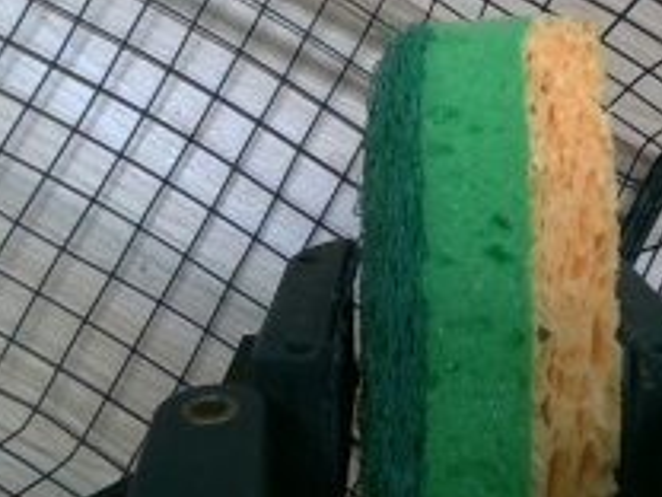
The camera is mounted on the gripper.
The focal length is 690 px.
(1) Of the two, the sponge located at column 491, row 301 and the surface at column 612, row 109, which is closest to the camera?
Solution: The sponge located at column 491, row 301
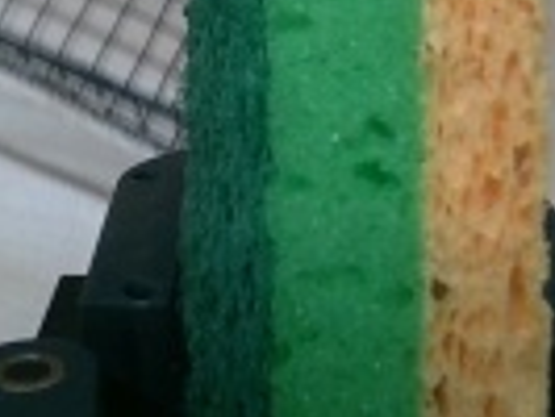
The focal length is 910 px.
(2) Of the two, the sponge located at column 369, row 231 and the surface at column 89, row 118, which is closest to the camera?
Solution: The sponge located at column 369, row 231
